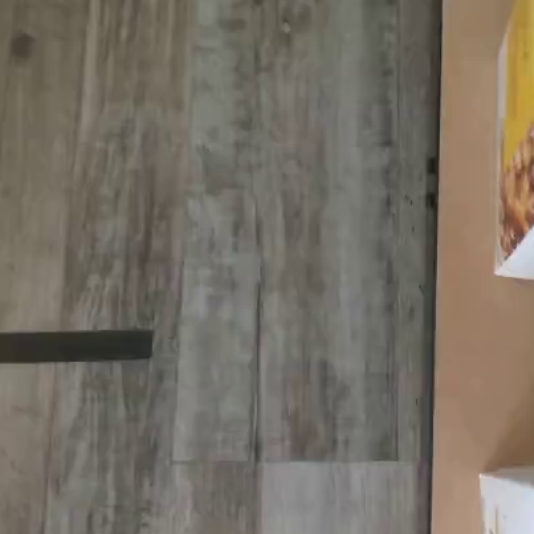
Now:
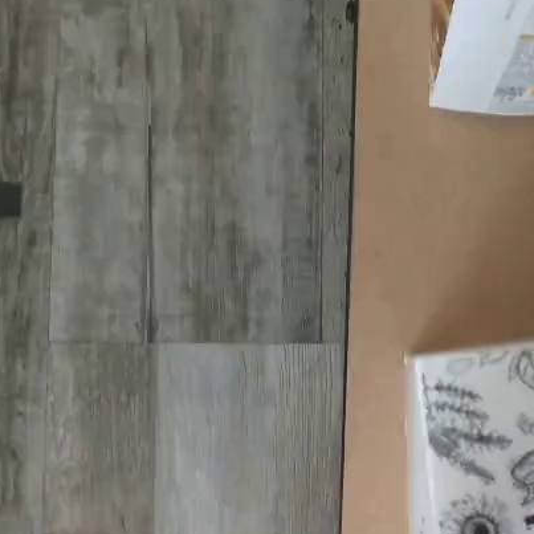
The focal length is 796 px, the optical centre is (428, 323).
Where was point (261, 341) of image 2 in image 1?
[347, 459]
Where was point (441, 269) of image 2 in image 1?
[507, 403]
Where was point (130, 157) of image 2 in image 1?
[242, 308]
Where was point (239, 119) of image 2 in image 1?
[330, 277]
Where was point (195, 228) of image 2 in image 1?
[294, 366]
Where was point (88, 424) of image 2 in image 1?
[203, 533]
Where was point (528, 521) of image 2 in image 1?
out of view
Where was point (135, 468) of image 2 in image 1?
out of view
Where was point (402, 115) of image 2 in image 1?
[473, 282]
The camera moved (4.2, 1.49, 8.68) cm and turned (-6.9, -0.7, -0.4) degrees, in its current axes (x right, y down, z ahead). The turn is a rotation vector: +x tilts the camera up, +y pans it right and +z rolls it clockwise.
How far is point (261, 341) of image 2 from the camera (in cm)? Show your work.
Match in image 1: (347, 459)
Lens distortion: small
Corrected for the turn = (347, 459) rotated by (6.9, 0.7, 0.4) degrees = (357, 361)
Shift in x = 357 − 261 = 96 px
Pixels from centre = 357 − 428 = -71 px
Depth = (focal length × move right − pixels from centre × move ahead) ÷ shift = (796 × 4.2 − (-71) × 8.68) ÷ 96 = (3343.2 − (-616.28)) ÷ 96 = 3959.48 ÷ 96 = 41.2 cm
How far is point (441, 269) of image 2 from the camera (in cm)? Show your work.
Match in image 1: (507, 403)
Lens distortion: small
Corrected for the turn = (507, 403) rotated by (6.9, 0.7, 0.4) degrees = (516, 307)
Shift in x = 516 − 441 = 75 px
Pixels from centre = 516 − 428 = 88 px
Depth = (focal length × move right − pixels from centre × move ahead) ÷ shift = (796 × 4.2 − 88 × 8.68) ÷ 75 = (3343.2 − 763.84) ÷ 75 = 2579.36 ÷ 75 = 34.4 cm
